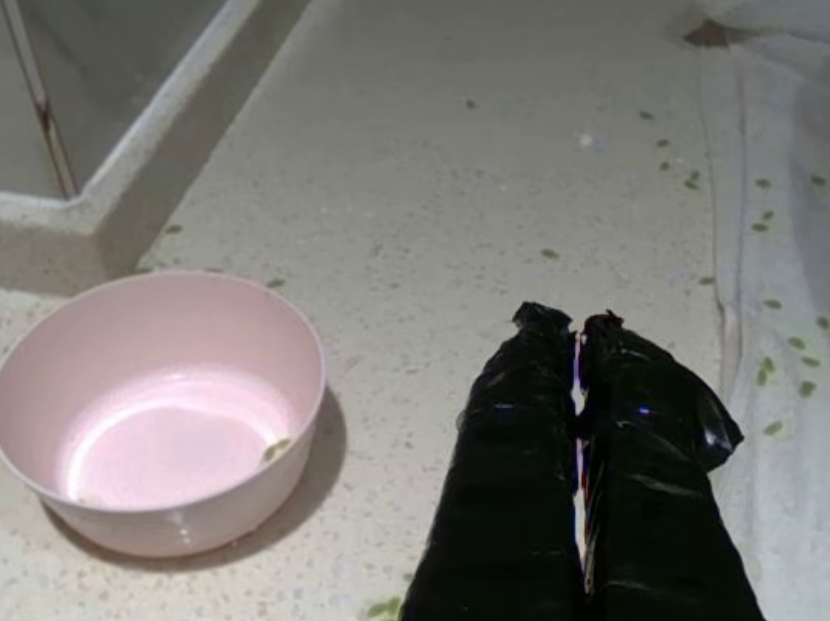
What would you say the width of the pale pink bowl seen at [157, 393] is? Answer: Approximately 117 millimeters
